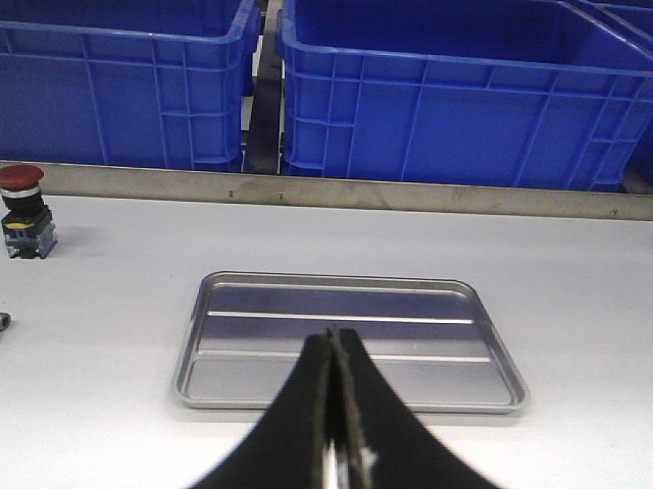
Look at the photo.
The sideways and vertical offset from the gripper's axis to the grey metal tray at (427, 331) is 7.8 centimeters to the right and 14.5 centimeters down.
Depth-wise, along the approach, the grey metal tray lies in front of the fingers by 25.2 centimeters.
